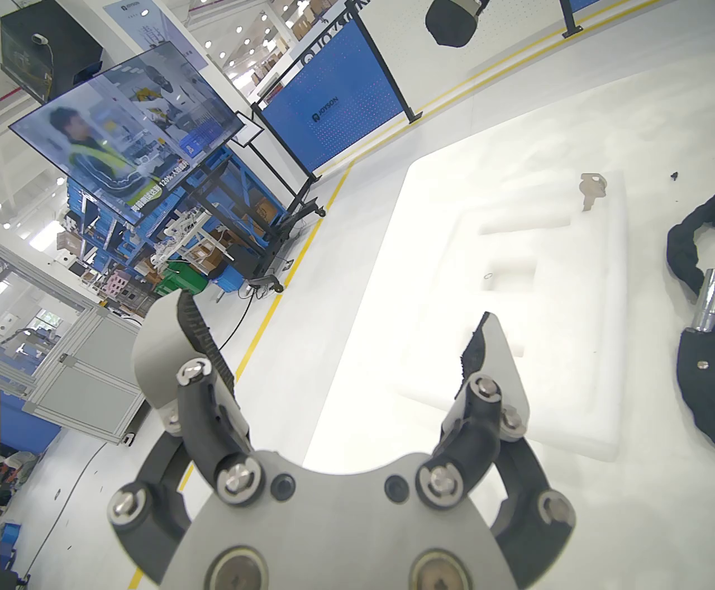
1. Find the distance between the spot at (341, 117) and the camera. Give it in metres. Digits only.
2.95
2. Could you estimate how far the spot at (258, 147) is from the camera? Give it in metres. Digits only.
3.20
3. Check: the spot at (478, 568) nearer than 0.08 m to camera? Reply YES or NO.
YES
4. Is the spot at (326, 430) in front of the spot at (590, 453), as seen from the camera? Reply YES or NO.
NO
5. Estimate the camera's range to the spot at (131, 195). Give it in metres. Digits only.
1.69
